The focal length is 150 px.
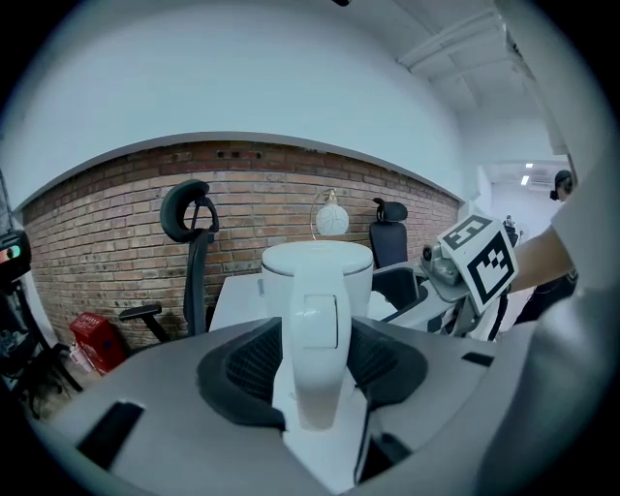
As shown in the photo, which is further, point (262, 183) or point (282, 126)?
point (262, 183)

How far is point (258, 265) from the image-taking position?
76.9cm

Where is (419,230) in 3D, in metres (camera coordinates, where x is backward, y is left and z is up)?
(-1.344, -1.138, 0.197)

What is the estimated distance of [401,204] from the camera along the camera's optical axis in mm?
925

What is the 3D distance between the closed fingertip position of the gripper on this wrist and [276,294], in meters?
0.046

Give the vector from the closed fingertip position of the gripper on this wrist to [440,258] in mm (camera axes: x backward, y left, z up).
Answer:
(-24, -135, 43)

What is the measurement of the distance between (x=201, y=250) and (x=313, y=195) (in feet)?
2.229

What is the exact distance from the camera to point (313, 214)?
84.0cm

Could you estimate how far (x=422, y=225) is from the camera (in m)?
1.358

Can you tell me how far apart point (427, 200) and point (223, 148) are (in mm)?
1874

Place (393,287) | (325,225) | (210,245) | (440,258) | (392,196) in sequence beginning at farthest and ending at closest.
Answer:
1. (392,196)
2. (210,245)
3. (325,225)
4. (393,287)
5. (440,258)

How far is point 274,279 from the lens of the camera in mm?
128

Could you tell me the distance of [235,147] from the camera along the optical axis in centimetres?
60.4

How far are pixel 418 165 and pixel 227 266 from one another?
1.602 m

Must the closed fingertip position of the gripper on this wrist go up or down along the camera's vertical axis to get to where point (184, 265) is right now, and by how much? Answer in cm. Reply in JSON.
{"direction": "down", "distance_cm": 3.6}

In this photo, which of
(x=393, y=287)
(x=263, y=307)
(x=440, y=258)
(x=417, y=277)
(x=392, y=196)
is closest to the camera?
(x=440, y=258)

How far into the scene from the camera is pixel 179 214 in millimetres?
312

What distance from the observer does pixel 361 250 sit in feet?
0.488

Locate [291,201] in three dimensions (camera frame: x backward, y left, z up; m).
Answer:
(-0.775, 0.116, 0.261)

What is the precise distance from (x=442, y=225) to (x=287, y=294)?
7.692ft

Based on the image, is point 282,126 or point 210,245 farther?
point 210,245

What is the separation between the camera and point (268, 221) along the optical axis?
74.9cm

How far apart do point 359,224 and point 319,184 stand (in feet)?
1.307

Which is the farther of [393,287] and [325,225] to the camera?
[325,225]

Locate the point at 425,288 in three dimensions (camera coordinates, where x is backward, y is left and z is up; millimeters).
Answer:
(-129, -119, -42)

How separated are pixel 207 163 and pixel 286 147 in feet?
1.361

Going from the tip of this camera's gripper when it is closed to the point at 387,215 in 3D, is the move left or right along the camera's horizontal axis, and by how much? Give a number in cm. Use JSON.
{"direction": "right", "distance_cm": 43.6}
